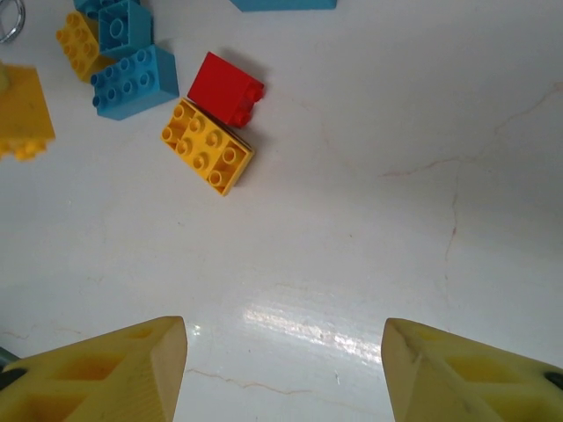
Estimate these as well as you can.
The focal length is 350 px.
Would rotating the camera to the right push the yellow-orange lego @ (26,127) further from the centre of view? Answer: Yes
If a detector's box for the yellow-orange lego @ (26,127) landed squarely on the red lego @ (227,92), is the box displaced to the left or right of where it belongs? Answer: Right
